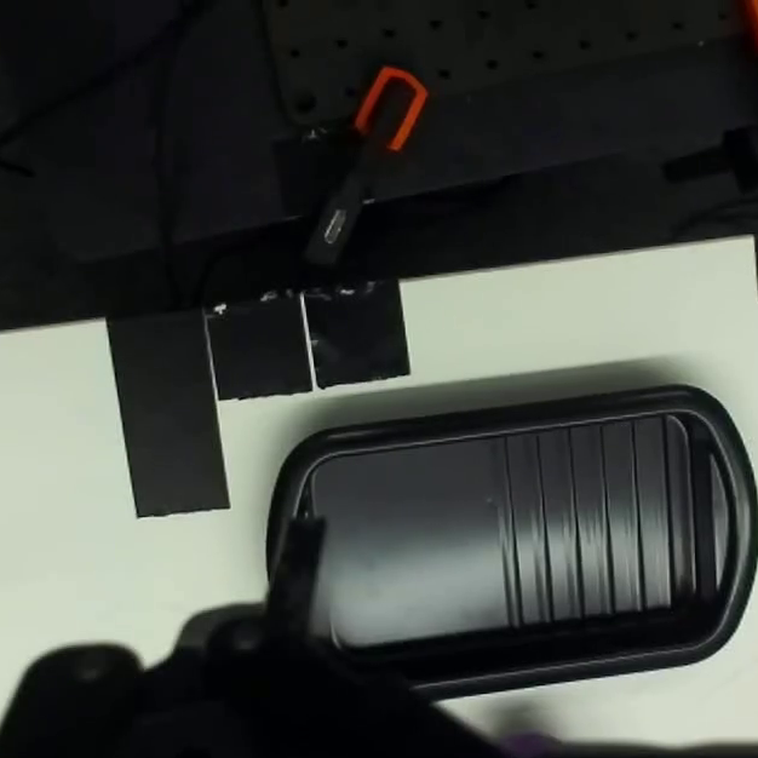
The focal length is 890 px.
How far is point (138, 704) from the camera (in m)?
0.11
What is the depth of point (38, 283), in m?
1.17
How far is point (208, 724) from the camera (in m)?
0.11
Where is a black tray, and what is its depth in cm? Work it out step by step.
Position in the image: (501, 512)
Opposite edges: (497, 408), (533, 683)
Span in pixels = √((533 - 497)² + (683 - 408)²) = 277 px
Actual span ≈ 15.3 cm
Depth = focal length × actual span / span in pixels = 890 × 15.3 / 277 = 49.2 cm
